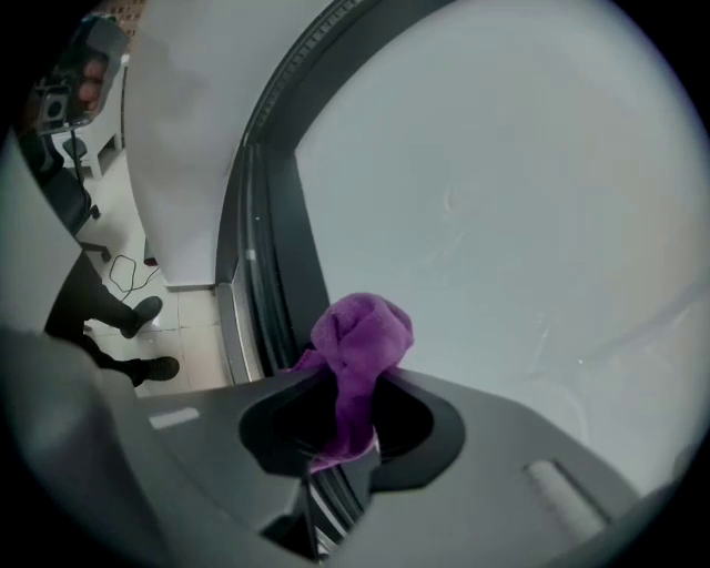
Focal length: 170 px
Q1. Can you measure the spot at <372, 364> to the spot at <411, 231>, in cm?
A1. 10.3 cm

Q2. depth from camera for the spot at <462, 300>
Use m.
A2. 0.106 m

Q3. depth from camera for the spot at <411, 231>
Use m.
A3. 0.130 m

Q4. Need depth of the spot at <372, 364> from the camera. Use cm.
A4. 7.9 cm

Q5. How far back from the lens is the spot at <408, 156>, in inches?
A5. 4.8 in

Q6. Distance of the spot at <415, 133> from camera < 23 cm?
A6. yep

